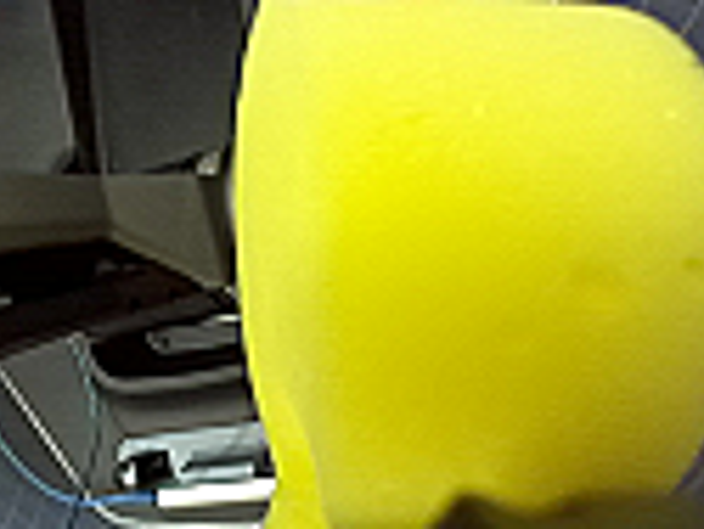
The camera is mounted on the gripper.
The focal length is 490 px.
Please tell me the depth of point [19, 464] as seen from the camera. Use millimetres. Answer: 843 millimetres.
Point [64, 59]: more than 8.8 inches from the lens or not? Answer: yes
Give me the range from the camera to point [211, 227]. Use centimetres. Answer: That's 29.7 centimetres.
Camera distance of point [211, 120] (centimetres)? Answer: 44.5 centimetres from the camera.
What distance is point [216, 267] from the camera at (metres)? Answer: Looks like 0.296 metres.
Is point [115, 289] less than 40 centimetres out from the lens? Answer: yes
